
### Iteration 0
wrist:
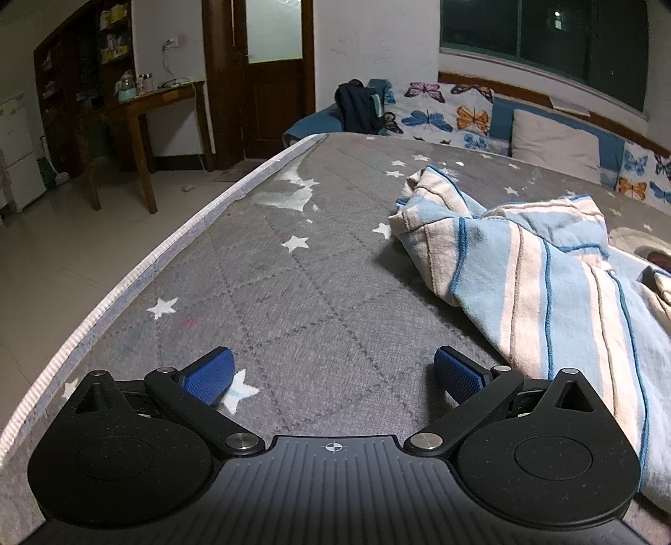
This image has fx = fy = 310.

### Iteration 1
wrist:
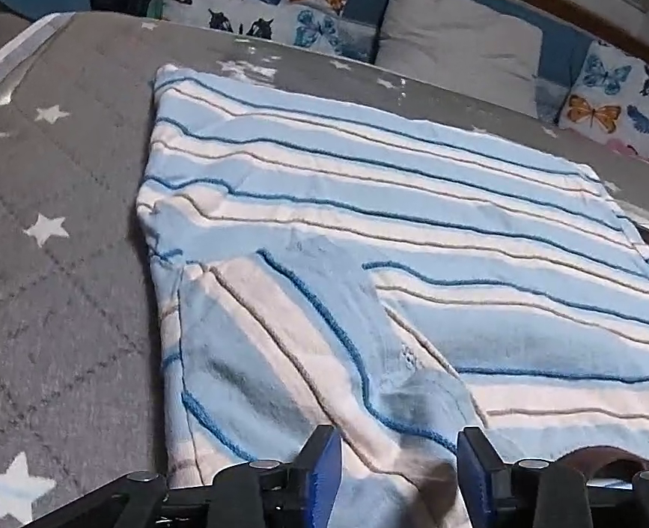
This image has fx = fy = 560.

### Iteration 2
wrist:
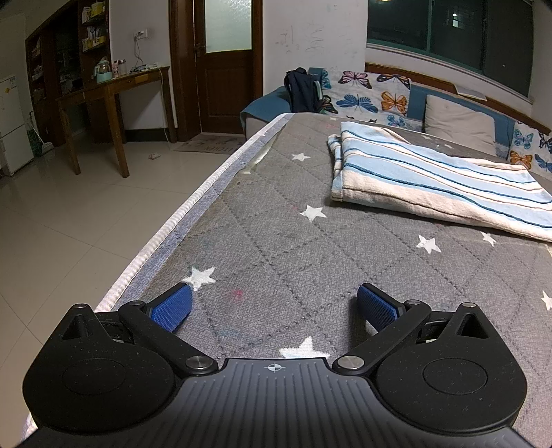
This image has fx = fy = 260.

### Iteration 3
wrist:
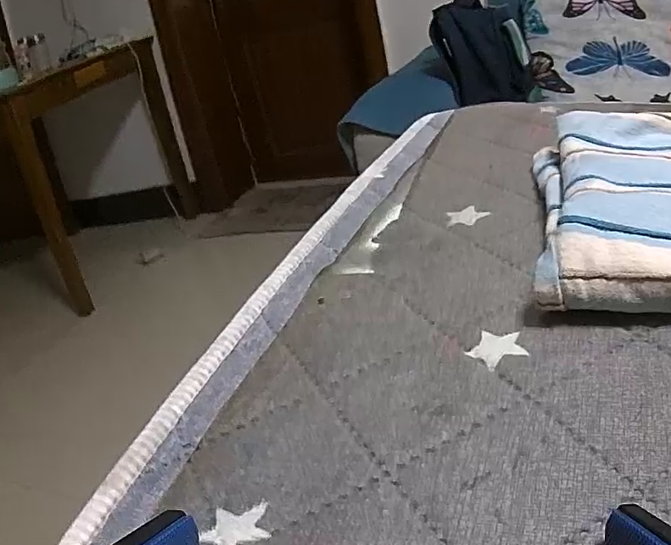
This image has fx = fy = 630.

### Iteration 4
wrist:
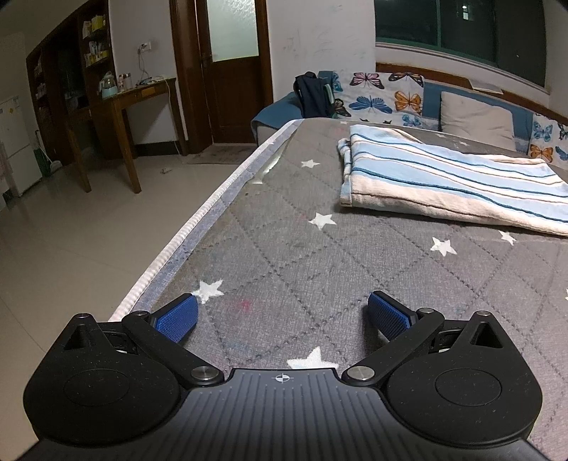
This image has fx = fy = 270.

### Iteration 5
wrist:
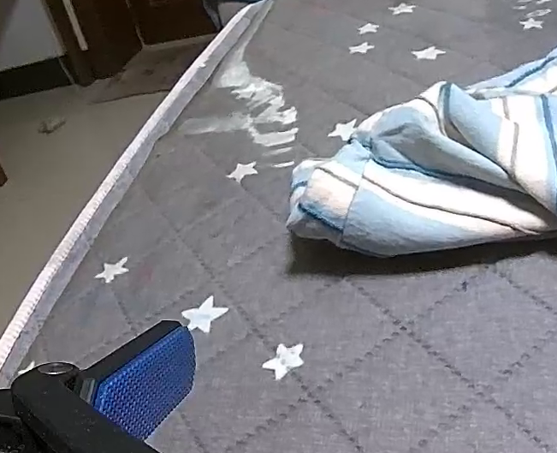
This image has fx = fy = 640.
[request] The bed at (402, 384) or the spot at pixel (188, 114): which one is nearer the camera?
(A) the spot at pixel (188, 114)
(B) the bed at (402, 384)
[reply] (B)
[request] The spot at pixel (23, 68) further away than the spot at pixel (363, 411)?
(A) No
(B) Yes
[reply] (B)
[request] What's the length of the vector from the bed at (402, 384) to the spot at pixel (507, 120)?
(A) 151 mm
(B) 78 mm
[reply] (A)
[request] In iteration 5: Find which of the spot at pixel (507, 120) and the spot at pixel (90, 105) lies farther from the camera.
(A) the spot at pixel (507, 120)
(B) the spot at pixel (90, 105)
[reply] (B)
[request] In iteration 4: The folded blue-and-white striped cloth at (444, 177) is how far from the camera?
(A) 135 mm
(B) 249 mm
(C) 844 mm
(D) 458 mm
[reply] (B)
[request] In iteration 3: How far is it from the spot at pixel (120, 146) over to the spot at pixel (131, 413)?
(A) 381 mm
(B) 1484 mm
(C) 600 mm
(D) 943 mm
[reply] (B)
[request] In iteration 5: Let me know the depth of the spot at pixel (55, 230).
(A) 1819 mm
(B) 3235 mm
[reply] (A)
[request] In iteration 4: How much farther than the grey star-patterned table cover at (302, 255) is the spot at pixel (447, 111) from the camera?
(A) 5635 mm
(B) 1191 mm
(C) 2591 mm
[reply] (B)
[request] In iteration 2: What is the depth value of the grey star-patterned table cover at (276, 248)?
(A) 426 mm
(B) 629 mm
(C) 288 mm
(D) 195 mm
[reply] (D)
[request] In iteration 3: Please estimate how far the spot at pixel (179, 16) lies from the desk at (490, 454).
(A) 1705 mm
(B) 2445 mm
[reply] (B)
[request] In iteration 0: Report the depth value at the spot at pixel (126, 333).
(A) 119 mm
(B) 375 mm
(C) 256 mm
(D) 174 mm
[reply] (D)
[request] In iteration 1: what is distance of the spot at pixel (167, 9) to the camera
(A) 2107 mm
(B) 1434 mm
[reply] (B)
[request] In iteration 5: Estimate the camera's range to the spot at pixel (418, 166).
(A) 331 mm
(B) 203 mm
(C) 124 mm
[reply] (A)
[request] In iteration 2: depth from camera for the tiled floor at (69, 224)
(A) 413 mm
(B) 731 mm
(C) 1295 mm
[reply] (C)
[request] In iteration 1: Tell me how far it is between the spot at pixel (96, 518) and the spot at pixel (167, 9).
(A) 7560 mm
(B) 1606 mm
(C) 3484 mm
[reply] (B)
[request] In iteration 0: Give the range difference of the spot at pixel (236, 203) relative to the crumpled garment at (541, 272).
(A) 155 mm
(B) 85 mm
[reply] (A)
